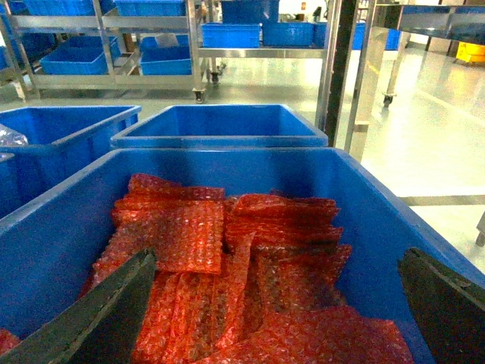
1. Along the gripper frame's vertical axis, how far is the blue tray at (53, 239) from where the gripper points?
4.5 inches down
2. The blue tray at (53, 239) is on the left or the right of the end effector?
left
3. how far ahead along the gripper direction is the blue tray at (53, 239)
about 5.6 inches
